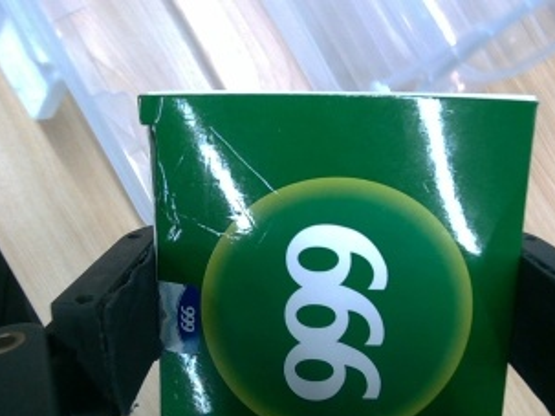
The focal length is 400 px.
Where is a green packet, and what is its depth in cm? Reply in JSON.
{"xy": [339, 198], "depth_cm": 7.8}
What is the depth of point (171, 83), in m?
0.312
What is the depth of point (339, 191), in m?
0.078
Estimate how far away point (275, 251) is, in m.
0.080
